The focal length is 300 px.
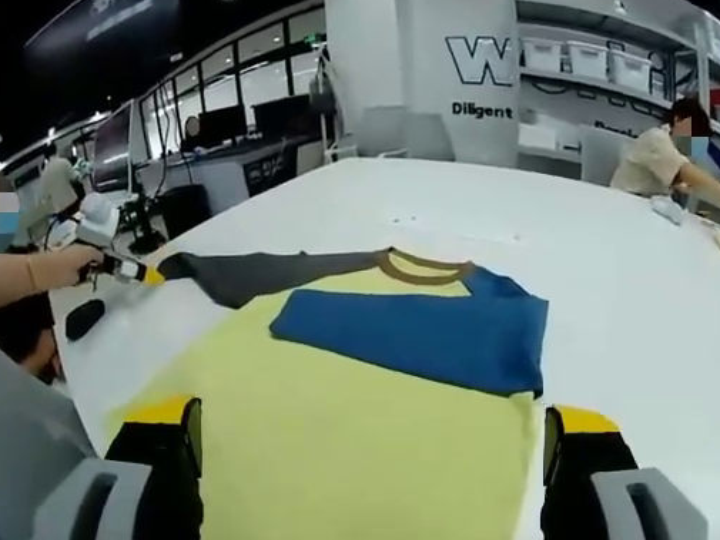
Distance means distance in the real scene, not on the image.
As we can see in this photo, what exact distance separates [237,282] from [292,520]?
33.9 centimetres

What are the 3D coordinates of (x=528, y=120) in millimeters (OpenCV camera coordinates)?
(1212, -1089, 1735)

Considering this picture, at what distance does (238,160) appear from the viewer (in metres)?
1.988

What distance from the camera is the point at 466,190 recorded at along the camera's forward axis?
2.356 ft

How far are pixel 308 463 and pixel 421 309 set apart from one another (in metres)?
0.203

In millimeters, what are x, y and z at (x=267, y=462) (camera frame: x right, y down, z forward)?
(-74, 151, 193)

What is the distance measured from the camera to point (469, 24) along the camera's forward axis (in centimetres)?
180.3

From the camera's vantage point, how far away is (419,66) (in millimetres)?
2187

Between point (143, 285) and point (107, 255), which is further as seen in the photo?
point (143, 285)

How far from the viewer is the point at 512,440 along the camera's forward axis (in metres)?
0.186

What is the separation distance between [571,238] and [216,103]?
5091 millimetres

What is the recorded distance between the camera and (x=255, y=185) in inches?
85.34

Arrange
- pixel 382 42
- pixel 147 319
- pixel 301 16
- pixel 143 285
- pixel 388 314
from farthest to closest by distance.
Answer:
pixel 301 16 → pixel 382 42 → pixel 143 285 → pixel 147 319 → pixel 388 314

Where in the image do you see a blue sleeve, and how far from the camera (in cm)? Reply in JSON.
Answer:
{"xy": [421, 329], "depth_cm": 30.4}

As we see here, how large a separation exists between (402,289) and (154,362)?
1.066 ft

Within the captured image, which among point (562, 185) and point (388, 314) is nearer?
point (388, 314)

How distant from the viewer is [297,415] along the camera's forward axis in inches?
9.17

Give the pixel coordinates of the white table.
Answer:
[635, 284]

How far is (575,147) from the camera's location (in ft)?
5.624
